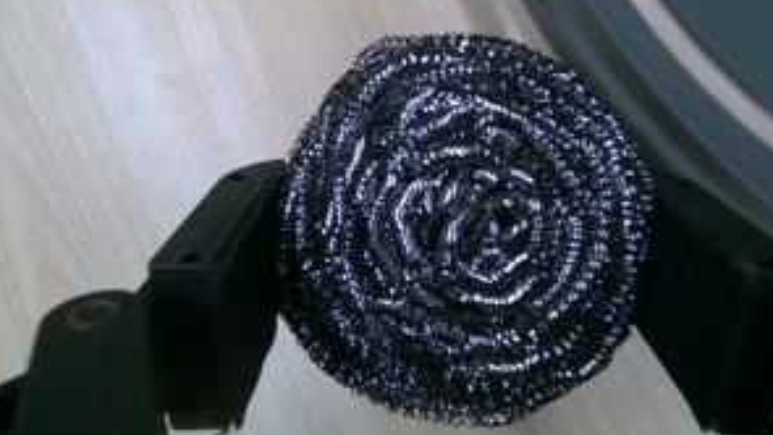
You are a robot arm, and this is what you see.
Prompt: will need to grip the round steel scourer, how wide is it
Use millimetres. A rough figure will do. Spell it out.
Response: Fifty-two millimetres

